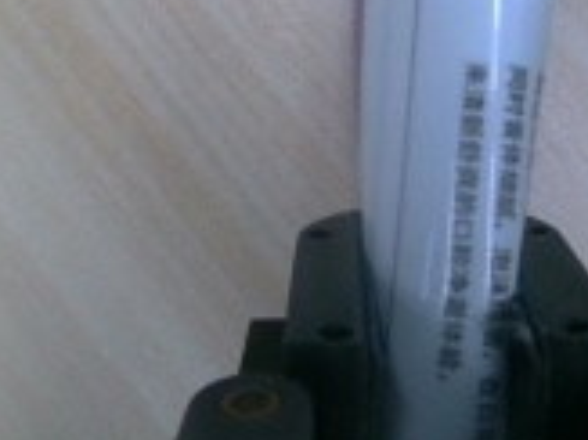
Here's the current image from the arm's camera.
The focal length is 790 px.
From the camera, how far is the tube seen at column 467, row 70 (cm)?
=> 7.5 centimeters.
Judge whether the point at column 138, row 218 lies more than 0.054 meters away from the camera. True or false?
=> True.
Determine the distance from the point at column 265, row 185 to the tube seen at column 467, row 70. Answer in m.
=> 0.048 meters.
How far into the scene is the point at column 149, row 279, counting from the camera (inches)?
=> 4.7 inches.
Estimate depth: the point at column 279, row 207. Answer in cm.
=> 11.7 centimeters.
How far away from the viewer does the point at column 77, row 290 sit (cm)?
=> 12.1 centimeters.
